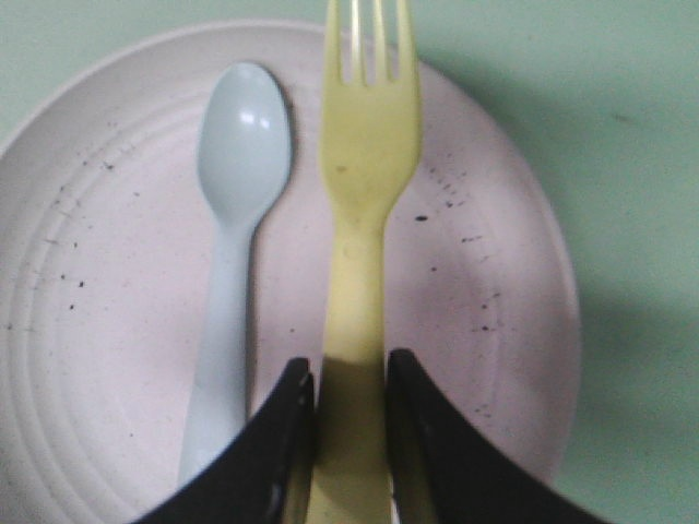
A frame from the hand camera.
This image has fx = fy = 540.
camera depth of the surface at <656, 480> - 18 cm
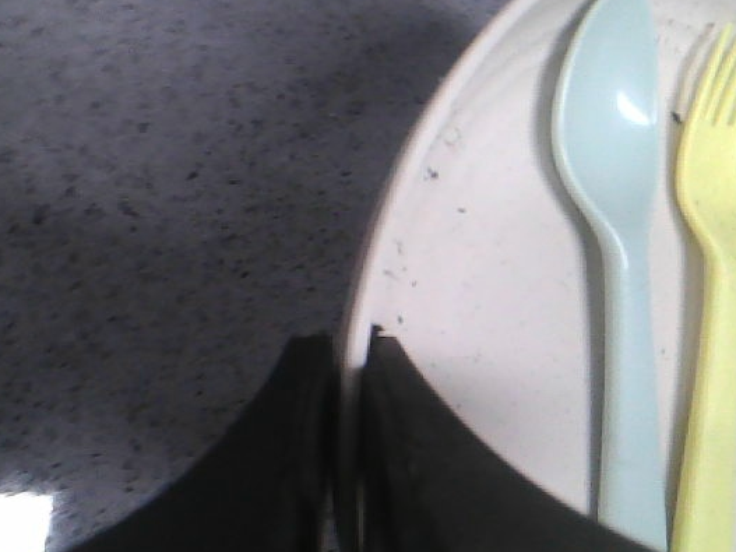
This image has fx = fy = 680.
camera depth of the surface at <692, 345> - 20 cm
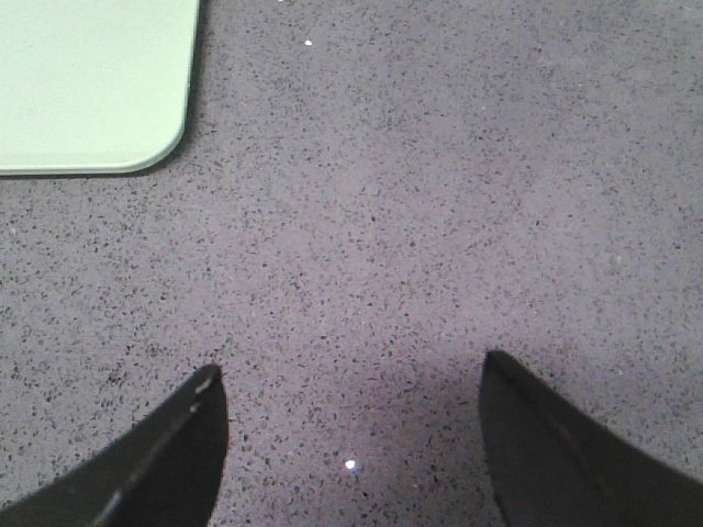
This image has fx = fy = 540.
camera depth of the surface at <164, 307> - 28 cm
